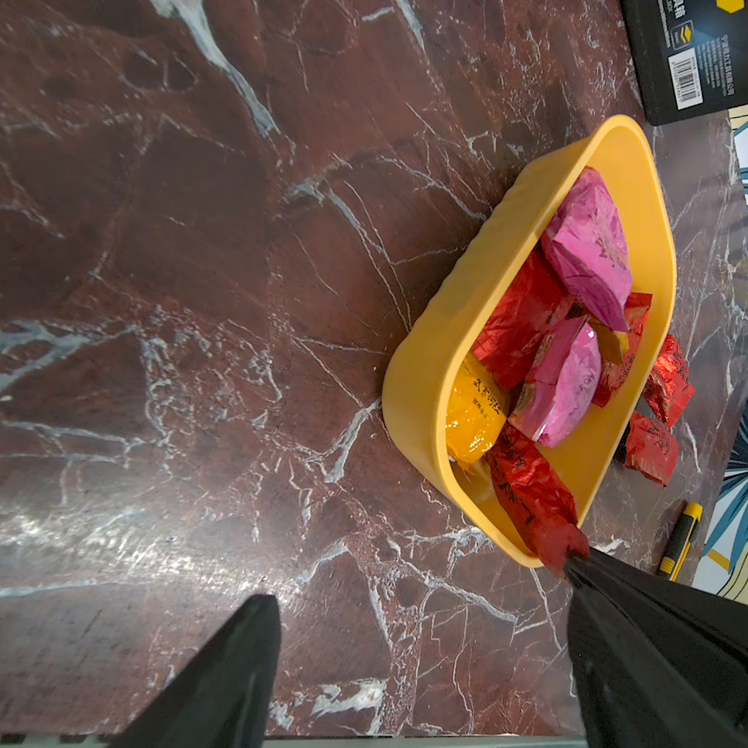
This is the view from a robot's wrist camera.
> Is my end effector aligned on the large magenta-pink sachet seen at <583, 242> inside 4 centimetres? Write 1 for yes and 0 for no.
0
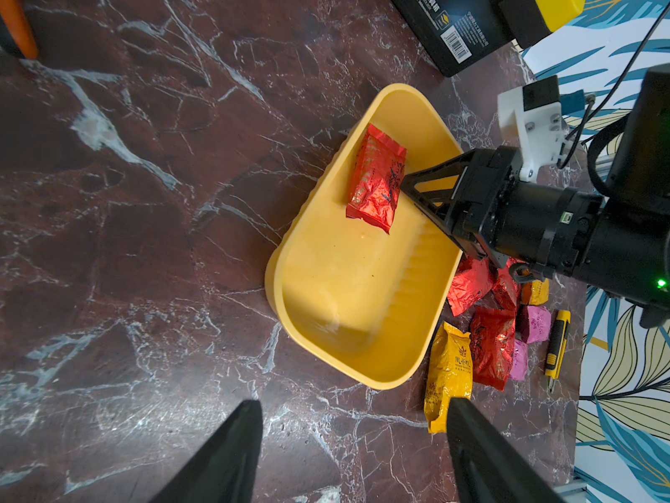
> Is my end effector aligned on the red sachet seen at <378, 175> inside 1.7 centimetres? Write 1 for yes and 0 for no.
0
